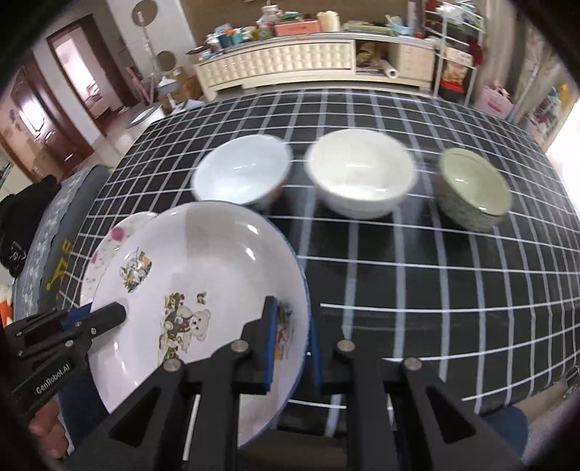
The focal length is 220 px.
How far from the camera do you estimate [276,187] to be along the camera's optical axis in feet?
0.689

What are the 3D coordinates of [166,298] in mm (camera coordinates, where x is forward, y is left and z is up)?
(151, 98, -41)

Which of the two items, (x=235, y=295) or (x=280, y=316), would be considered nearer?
(x=280, y=316)

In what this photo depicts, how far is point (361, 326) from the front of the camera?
184 mm

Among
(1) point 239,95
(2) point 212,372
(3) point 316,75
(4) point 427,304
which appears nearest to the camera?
(2) point 212,372

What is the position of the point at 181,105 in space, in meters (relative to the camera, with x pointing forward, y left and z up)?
(1.329, 0.864, 1.100)

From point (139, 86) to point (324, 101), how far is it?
2058 mm

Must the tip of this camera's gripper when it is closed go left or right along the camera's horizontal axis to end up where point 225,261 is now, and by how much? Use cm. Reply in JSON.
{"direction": "left", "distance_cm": 4.7}

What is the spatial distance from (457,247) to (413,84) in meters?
1.645

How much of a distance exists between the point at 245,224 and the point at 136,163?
44.5 cm

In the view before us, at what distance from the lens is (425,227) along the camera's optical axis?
0.217 m

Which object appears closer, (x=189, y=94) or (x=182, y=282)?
(x=182, y=282)

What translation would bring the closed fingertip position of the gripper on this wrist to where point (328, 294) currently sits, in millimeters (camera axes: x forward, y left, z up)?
(74, -34, -9)

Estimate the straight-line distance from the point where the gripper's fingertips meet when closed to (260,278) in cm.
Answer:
2.7

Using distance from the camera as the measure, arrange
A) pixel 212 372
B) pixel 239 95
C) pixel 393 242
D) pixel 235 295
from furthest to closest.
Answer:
pixel 239 95 > pixel 393 242 > pixel 235 295 > pixel 212 372

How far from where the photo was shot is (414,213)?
8.93 inches

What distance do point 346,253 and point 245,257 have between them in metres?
0.113

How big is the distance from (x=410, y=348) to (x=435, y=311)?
0.045 meters

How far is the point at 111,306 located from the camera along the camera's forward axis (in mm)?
129

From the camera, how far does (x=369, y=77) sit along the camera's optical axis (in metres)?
1.149

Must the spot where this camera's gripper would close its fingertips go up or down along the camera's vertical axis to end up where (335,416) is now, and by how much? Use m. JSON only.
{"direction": "down", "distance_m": 0.111}

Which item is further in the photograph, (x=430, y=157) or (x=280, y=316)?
(x=430, y=157)

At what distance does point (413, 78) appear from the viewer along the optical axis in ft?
3.506

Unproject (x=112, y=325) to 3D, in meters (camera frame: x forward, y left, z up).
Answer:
(0.125, 0.142, -0.064)

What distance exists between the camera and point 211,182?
24.9 centimetres

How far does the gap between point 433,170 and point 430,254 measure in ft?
0.445

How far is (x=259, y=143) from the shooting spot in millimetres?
250
